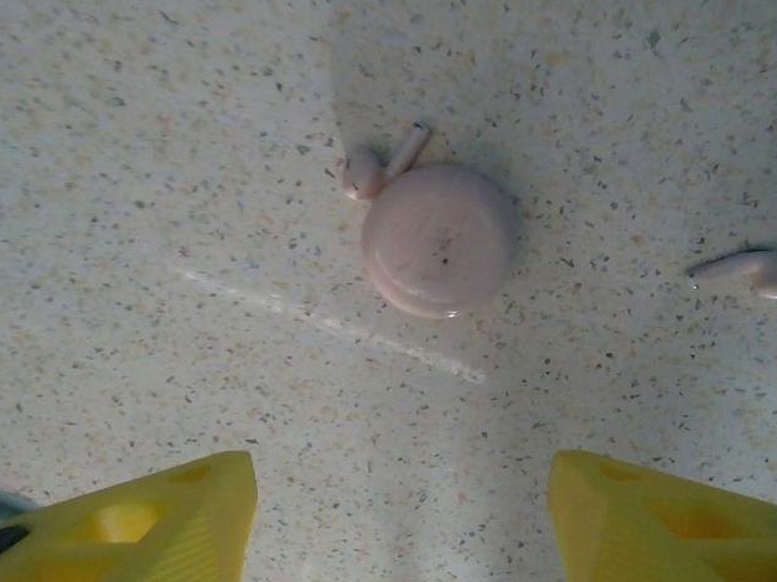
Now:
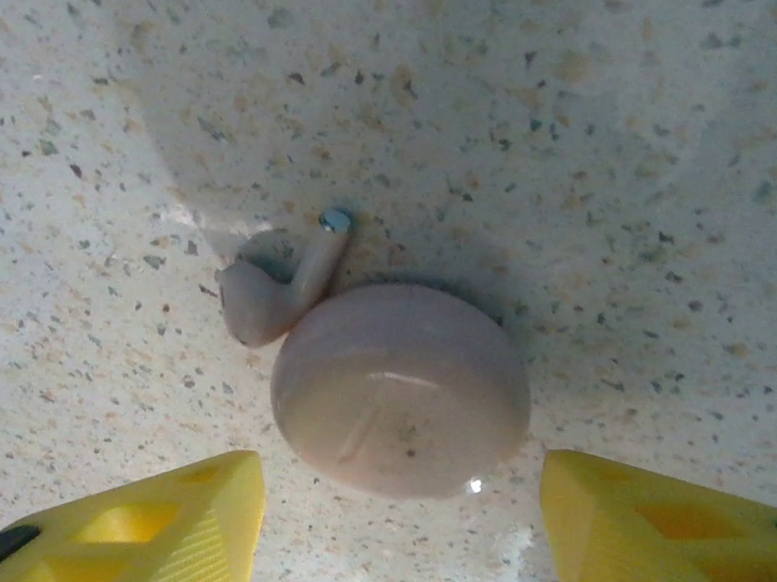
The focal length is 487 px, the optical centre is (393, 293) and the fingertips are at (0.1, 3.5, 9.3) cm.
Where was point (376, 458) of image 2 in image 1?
[422, 265]
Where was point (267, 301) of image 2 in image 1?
[370, 172]
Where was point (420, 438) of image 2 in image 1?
[453, 249]
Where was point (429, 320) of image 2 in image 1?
[468, 179]
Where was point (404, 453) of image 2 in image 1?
[441, 261]
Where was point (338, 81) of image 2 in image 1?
[438, 53]
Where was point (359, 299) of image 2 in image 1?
[427, 167]
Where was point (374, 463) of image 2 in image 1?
[421, 270]
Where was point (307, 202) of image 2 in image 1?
[406, 119]
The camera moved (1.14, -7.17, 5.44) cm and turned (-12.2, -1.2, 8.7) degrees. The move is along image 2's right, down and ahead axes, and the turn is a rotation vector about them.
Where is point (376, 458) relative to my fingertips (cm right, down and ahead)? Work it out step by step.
In image 1: (422, 265)
Lens distortion: small
Without the rotation = (422, 265) rotated by (12.2, 1.2, -8.7) degrees = (421, 153)
Shift in y = 153 - 458 = -305 px
Pixels from centre = 153 - 293 = -140 px
Depth = (focal length · move down - pixels from centre · move ahead) / shift = (487 · (-7.17) - (-140) · 5.44) / (-305) = (-3491.79 - (-761.6)) / (-305) = -2730.19 / (-305) = 9.0 cm
Right of the camera = (x - centre x) · depth / focal length = (376 - 393) · 9.0 / 487 = -0.3 cm
Down from the camera = (y - centre y) · depth / focal length = (458 - 293) · 9.0 / 487 = 3.0 cm
From the fingertips = (right, down, depth) - fingertips = (-0.3, 3.0, 9.0) - (0.1, 3.5, 9.3) = (-0.4, -0.5, -0.3) cm
Would the fingertips close on that exact spot? yes
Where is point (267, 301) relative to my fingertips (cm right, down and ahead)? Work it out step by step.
In image 1: (370, 172)
Lens distortion: small
Without the rotation = (370, 172) rotated by (12.2, 1.2, -8.7) degrees = (351, 59)
Shift in y = 59 - 301 = -242 px
Pixels from centre = 59 - 293 = -234 px
Depth = (focal length · move down - pixels from centre · move ahead) / shift = (487 · (-7.17) - (-234) · 5.44) / (-242) = (-3491.79 - (-1272.96)) / (-242) = -2218.83 / (-242) = 9.2 cm
Right of the camera = (x - centre x) · depth / focal length = (267 - 393) · 9.2 / 487 = -2.4 cm
Down from the camera = (y - centre y) · depth / focal length = (301 - 293) · 9.2 / 487 = 0.2 cm
From the fingertips = (right, down, depth) - fingertips = (-2.4, 0.2, 9.2) - (0.1, 3.5, 9.3) = (-2.5, -3.3, -0.1) cm
Would the fingertips close on that exact spot? no
